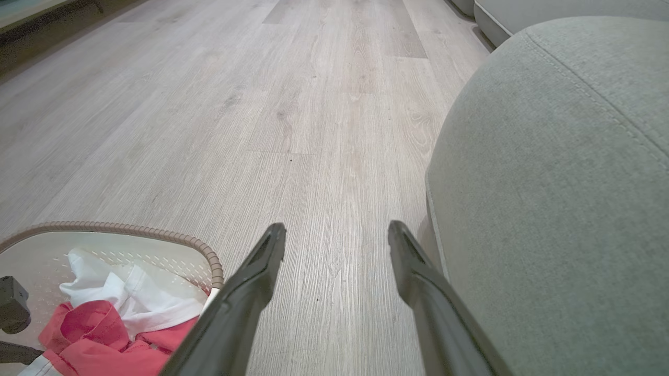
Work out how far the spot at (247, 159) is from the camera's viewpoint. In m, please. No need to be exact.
0.62 m
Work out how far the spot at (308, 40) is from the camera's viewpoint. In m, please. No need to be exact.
1.15 m
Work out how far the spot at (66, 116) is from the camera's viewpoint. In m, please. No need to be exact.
0.74 m
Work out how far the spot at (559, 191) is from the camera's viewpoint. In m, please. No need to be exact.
0.17 m
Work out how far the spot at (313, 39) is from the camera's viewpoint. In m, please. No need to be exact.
1.15 m
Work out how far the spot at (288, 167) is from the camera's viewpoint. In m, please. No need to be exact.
0.61 m
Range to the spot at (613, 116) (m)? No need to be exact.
0.15 m
